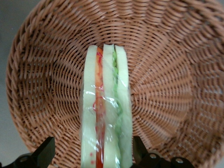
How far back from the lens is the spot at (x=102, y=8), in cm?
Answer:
Somewhere near 16.8cm.
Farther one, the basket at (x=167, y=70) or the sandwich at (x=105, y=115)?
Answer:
It would be the basket.
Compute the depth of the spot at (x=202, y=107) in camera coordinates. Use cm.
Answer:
Maybe 19.1cm.
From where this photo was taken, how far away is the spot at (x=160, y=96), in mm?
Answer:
About 218mm from the camera.
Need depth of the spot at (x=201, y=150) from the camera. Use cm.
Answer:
Approximately 18.3cm.
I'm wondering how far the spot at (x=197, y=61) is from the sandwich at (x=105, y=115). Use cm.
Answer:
My estimate is 14.3cm.
